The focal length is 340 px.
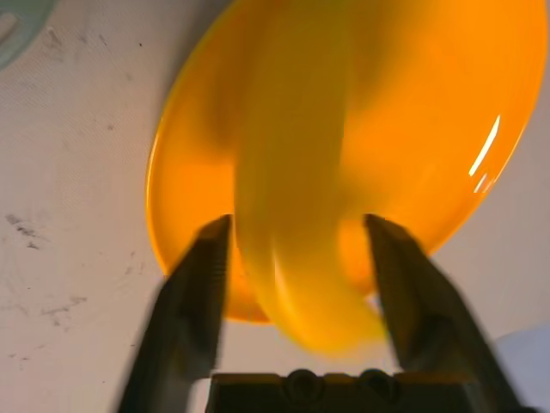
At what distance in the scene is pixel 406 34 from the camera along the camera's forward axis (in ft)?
0.44

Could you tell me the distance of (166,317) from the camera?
0.08 meters

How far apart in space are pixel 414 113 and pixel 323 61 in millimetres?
68

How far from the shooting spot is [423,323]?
8.1 cm

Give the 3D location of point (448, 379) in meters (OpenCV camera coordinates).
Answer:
(0.032, 0.032, 0.061)

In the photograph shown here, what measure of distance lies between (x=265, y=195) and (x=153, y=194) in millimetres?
52

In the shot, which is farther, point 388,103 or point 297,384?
point 388,103

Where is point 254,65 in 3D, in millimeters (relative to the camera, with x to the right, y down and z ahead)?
(-5, -44, 106)

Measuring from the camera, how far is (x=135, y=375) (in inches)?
2.58

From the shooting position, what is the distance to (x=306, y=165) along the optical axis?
105mm

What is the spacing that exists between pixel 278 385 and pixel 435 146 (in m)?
0.15

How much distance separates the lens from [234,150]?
4.80 inches

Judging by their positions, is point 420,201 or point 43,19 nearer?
point 43,19

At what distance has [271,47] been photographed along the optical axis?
102 mm

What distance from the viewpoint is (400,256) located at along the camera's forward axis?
0.315ft

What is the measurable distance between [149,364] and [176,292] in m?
0.02

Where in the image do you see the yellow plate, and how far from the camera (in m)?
(447, 112), 0.166 m

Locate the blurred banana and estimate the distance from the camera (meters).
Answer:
(292, 215), 0.107 meters

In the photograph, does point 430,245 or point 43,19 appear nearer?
point 43,19
